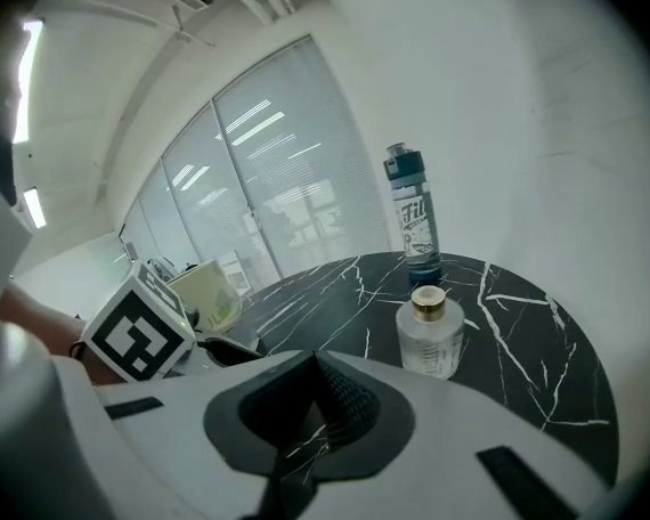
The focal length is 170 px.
Which object, the gold cap seen at 429,309 or the spot at pixel 257,226, has more distance to the camera?

Farther: the spot at pixel 257,226

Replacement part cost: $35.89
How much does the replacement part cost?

The replacement part costs $35.89.

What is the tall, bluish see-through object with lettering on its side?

It is a drink bottle.

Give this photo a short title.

Two Bottles on a Marbled Table

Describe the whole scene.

A gripper reaches toward a dark round table with white marble-like veins, where two bottles stand. Behind it are pale walls and a row of tall windows or glass panels with lights reflected in them. On the left, a person's arm is partly visible near a cube with a black and white pattern.

